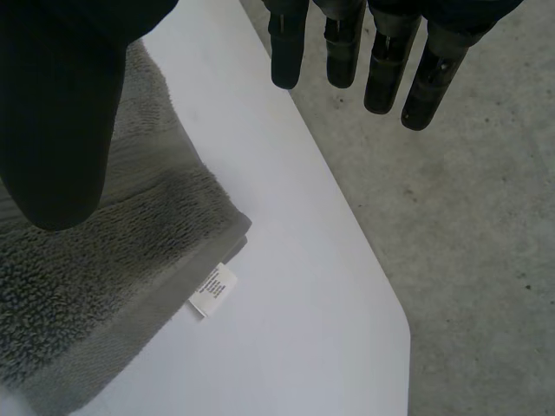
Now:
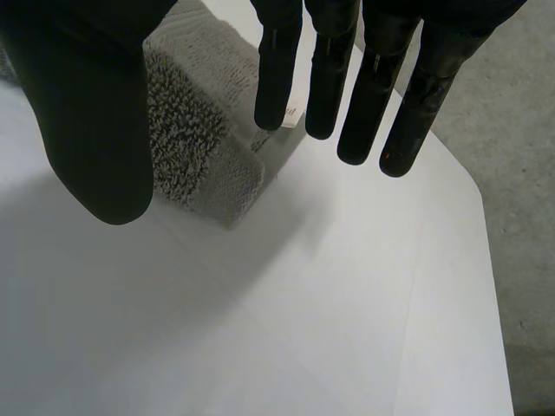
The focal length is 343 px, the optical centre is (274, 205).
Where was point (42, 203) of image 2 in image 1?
out of view
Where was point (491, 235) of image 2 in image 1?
[412, 368]
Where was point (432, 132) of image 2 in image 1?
[380, 266]
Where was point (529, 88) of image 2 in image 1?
[463, 256]
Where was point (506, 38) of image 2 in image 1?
[452, 212]
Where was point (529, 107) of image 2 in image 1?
[461, 270]
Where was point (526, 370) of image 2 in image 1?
out of view
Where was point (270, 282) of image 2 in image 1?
out of view
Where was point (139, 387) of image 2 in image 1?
out of view
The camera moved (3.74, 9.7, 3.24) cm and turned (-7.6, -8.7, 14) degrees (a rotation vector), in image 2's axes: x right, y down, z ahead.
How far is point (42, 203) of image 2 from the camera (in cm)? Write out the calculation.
In image 1: out of view, so can't triangulate
Depth by eye ≈ 12.2 cm
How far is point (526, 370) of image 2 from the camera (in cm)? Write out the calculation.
In image 1: out of view, so can't triangulate
Depth by eye ≈ 73.5 cm
